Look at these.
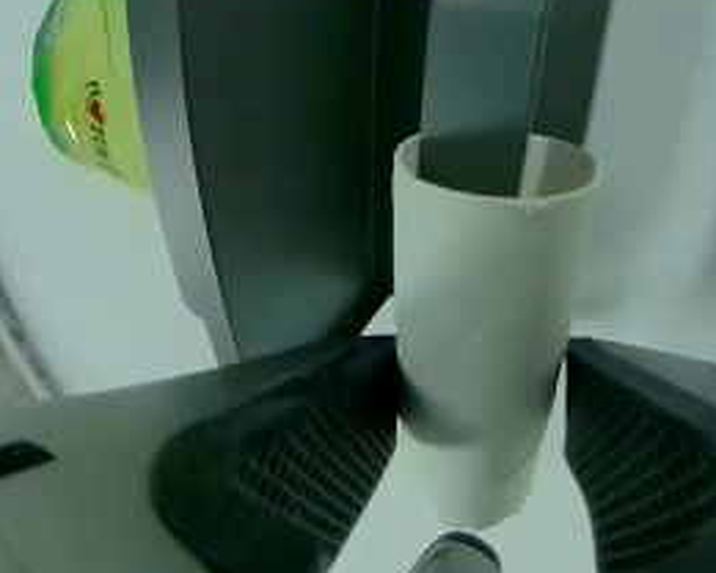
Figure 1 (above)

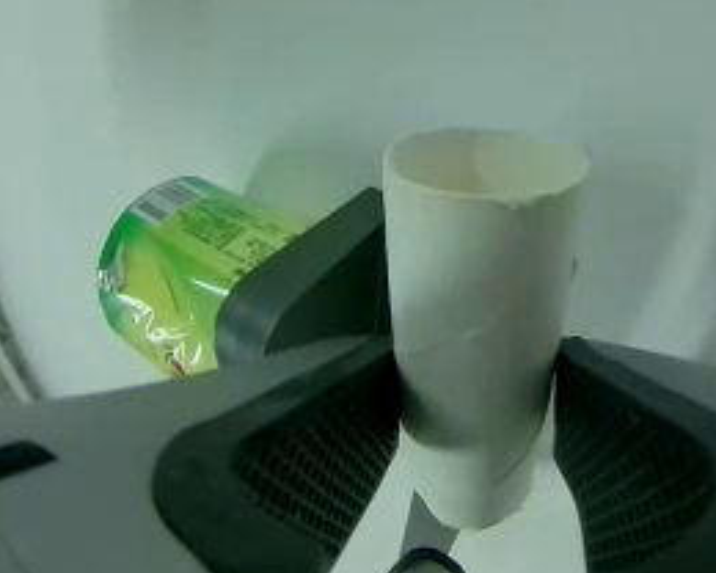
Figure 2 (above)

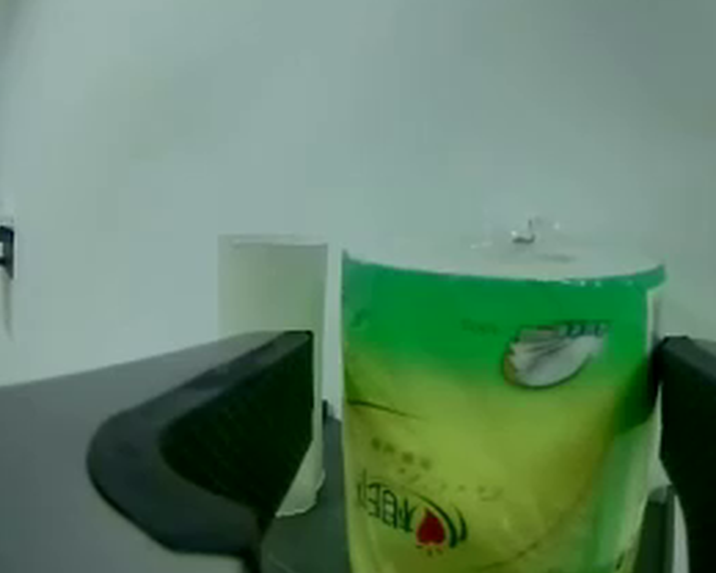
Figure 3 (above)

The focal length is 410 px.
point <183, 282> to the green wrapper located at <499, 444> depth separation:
235 mm
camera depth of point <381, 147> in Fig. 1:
159 mm
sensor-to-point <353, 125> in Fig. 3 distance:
201 mm
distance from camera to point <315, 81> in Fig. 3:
216 mm
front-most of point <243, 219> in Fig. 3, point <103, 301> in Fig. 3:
Point <243, 219> in Fig. 3
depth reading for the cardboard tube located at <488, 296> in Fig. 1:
73 mm
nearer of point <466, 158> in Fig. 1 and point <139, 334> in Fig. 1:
Point <466, 158> in Fig. 1
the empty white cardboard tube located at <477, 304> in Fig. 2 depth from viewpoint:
75 mm
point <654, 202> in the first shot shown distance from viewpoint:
119 mm
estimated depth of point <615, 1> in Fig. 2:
90 mm
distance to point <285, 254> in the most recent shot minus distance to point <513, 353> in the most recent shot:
65 mm
